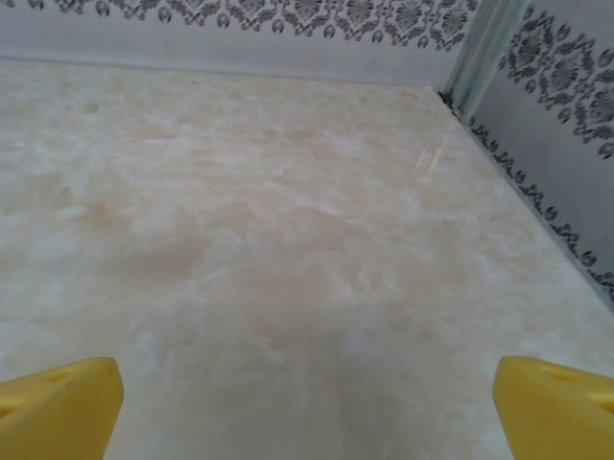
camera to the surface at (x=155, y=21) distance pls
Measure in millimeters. 393 millimeters, roughly.
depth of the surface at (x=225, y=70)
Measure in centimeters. The surface at (x=225, y=70) sits about 44.1 centimeters away.
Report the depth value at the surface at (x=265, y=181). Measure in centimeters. Approximately 29.5 centimeters.
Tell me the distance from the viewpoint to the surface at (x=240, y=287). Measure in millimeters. Around 225 millimeters.
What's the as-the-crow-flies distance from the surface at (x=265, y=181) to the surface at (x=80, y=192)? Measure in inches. Approximately 5.1 inches.
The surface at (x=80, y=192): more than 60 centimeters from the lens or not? no
